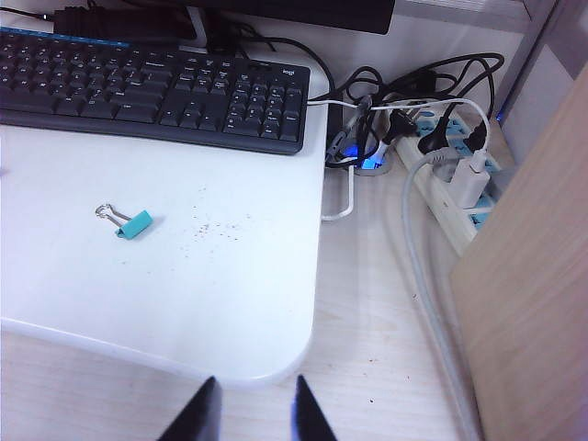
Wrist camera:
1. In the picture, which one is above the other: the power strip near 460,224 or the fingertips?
the power strip near 460,224
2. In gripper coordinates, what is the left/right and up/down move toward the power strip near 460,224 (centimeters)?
right: 16.8 cm and down: 14.8 cm
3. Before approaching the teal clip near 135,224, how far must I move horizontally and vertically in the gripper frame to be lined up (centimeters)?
left: 12.7 cm and down: 9.7 cm
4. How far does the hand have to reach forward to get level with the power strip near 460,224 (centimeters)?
30.6 cm
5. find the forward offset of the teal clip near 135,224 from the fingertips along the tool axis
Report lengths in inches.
8.6 in
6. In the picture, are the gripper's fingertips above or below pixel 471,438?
above
